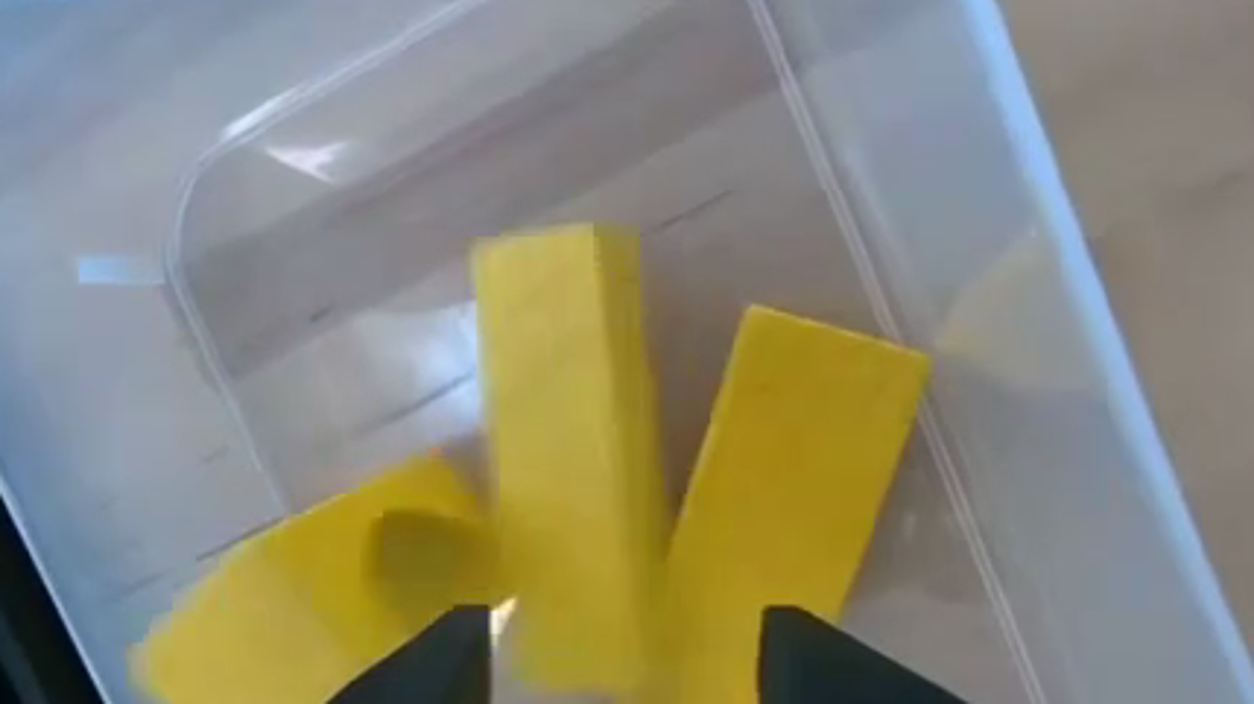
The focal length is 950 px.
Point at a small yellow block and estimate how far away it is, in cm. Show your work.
Position in the image: (822, 389)
Edges: (671, 553), (840, 610)
Apparent span = √((840 - 671)² + (610 - 553)²) = 178 px
True span ≈ 2.8 cm
Distance = focal length × true span / apparent span = 950 × 2.8 / 178 = 14.9 cm
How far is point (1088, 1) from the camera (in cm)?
14.4
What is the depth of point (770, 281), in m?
0.162
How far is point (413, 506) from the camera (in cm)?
14.8
